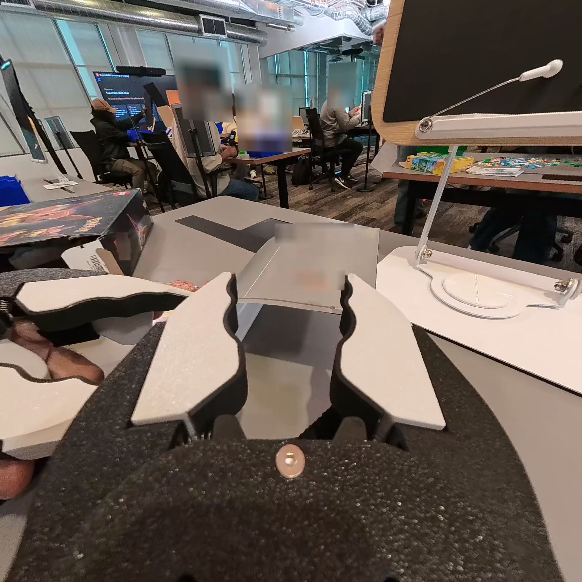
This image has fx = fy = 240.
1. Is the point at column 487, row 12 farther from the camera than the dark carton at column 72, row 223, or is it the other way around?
dark carton at column 72, row 223
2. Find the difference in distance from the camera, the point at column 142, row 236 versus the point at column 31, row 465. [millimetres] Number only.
348
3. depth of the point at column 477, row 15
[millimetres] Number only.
216
